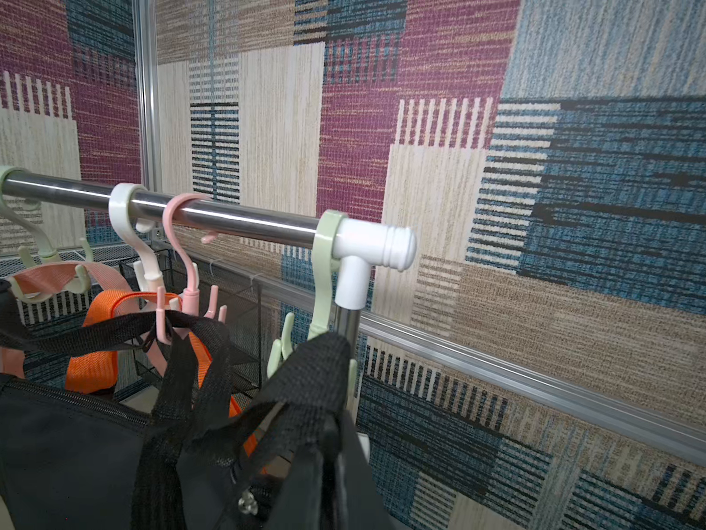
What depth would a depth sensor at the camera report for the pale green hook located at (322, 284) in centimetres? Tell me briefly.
Roughly 21.5cm.
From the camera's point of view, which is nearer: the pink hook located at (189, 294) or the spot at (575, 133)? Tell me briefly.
The closer one is the pink hook located at (189, 294).
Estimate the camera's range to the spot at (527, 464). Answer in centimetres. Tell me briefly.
51.2cm from the camera.
